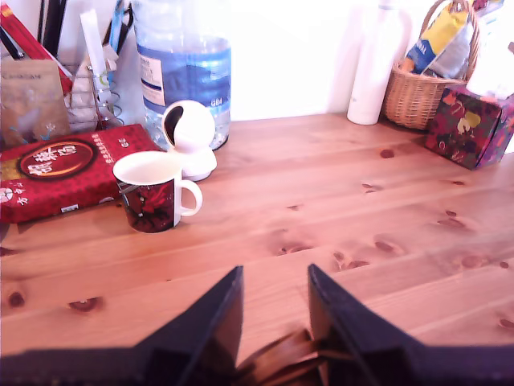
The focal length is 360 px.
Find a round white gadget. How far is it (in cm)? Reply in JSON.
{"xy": [188, 121], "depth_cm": 50.8}
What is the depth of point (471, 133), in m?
0.633
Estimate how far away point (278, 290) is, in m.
0.390
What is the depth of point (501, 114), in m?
0.587
